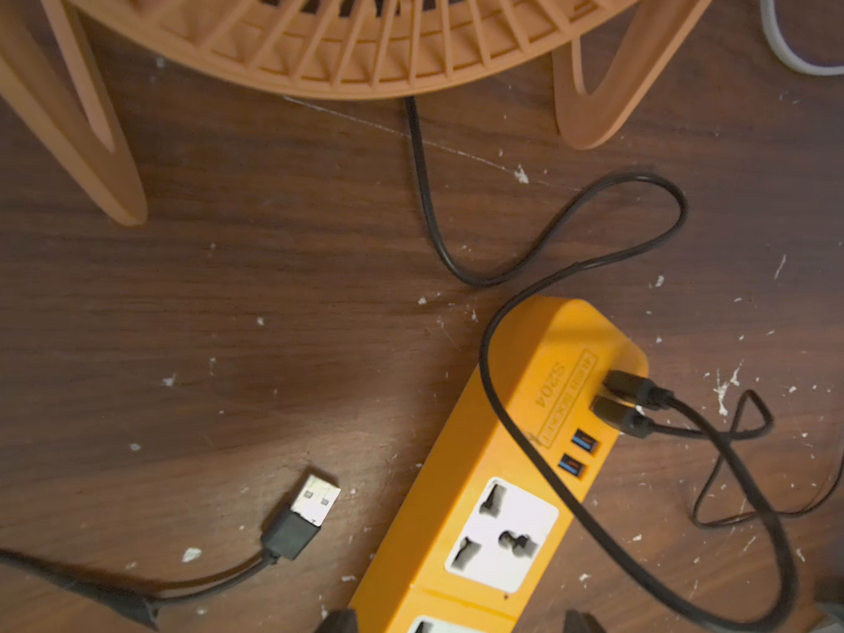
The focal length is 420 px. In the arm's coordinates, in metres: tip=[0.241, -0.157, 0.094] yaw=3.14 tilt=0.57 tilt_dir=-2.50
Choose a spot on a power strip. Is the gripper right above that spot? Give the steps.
Power strip: pixel (478, 528)
Spot straight below the gripper: (370, 491)
Offset right in the picture ≈ 0.029 m
Offset up in the picture ≈ -0.007 m
Picture right, in the arm's axes = (cos(yaw), sin(yaw)) = (cos(3.14), sin(3.14)) = (-1.000, 0.002)
Picture up, in the arm's axes = (-sin(yaw), cos(yaw)) = (-0.002, -1.000)
Move = offset right * picture right + offset up * picture up = 0.029 * (-1.000, 0.002) + (-0.007) * (-0.002, -1.000) = (-0.029, 0.007) m
Target = tip + move = (0.241, -0.157) + (-0.029, 0.007) = (0.212, -0.150) m
Distance to move = sqrt((-0.029)^2 + 0.007^2) = 0.030 m
Lined up (within 0.02 m)? 0.030 >= 0.02, so no
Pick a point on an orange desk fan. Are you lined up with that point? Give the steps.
Orange desk fan: pixel (301, 38)
Spot straight below the gripper: (370, 491)
Offset right in the picture ≈ -0.025 m
Offset up in the picture ≈ 0.116 m
Picture right, in the arm's axes = (cos(yaw), sin(yaw)) = (cos(3.14), sin(3.14)) = (-1.000, 0.002)
Picture up, in the arm's axes = (-sin(yaw), cos(yaw)) = (-0.002, -1.000)
Move = offset right * picture right + offset up * picture up = -0.025 * (-1.000, 0.002) + 0.116 * (-0.002, -1.000) = (0.025, -0.116) m
Target = tip + move = (0.241, -0.157) + (0.025, -0.116) = (0.266, -0.273) m
Distance to move = sqrt(0.025^2 + (-0.116)^2) = 0.119 m
Lined up (within 0.02 m)? 0.119 >= 0.02, so no
